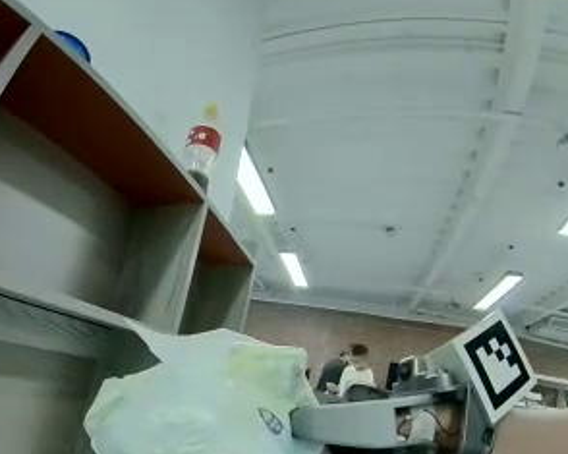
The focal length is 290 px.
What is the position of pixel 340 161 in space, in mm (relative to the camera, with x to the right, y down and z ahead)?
(511, -582, 2868)

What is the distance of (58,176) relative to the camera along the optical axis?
31.9cm

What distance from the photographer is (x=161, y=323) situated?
1.174ft

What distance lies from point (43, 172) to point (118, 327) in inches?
8.98

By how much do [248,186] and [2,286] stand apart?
2404 mm

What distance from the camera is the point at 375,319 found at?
17.609 ft

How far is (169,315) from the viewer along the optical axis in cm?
36.2

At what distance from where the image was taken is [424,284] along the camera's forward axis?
15.271ft

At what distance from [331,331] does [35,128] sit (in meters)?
5.56

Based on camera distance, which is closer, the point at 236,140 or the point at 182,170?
the point at 182,170

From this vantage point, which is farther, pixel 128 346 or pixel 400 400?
pixel 128 346

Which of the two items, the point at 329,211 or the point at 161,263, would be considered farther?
the point at 329,211

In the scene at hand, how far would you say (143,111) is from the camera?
50.9 centimetres

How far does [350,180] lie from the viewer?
306.7 cm

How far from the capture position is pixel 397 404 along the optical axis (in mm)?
188

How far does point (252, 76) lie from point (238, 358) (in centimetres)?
115.5

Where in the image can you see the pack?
[194, 408]

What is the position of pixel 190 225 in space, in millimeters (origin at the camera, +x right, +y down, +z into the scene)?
(-133, -7, 426)
